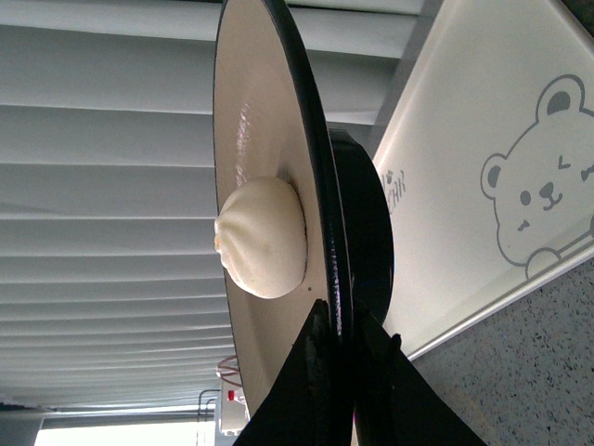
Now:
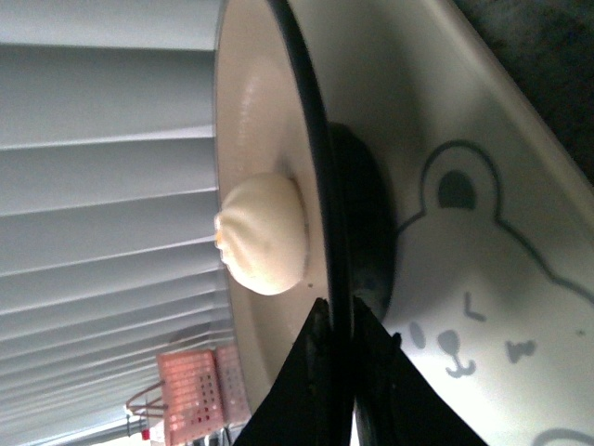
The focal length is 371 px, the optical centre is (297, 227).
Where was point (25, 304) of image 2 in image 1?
[174, 250]
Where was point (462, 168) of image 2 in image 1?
[563, 90]
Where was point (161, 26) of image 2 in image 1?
[349, 37]
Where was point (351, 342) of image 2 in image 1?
on the gripper
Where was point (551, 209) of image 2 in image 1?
out of view
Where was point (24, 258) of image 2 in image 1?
[190, 208]
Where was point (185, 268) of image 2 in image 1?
hidden
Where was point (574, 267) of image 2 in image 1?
out of view
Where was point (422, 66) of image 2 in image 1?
[546, 43]
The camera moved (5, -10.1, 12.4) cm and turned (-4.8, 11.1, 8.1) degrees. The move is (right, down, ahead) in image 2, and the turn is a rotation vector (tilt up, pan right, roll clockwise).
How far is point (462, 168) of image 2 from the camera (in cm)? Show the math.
In image 1: (563, 90)
Lens distortion: small
With the camera's turn undone = (563, 90) rotated by (4.8, -11.1, -8.1) degrees = (452, 41)
Disparity in y = 41 - 168 = -127 px
Pixels from centre = 41 - 227 = -186 px
Depth = (focal length · move down - pixels from centre · move ahead) / disparity = (371 · (-10.1) - (-186) · 12.4) / (-127) = (-3747.1 - (-2306.4)) / (-127) = -1440.7 / (-127) = 11.3 cm
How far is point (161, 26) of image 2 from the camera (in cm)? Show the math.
In image 1: (349, 37)
Lens distortion: small
With the camera's turn undone = (349, 37) rotated by (4.8, -11.1, -8.1) degrees = (247, -4)
Disparity in x = 247 - 161 = 86 px
Pixels from centre = 247 - 297 = -50 px
Depth = (focal length · move right - pixels from centre · move ahead) / disparity = (371 · 5 - (-50) · 12.4) / 86 = (1855 - (-620)) / 86 = 2475 / 86 = 28.8 cm
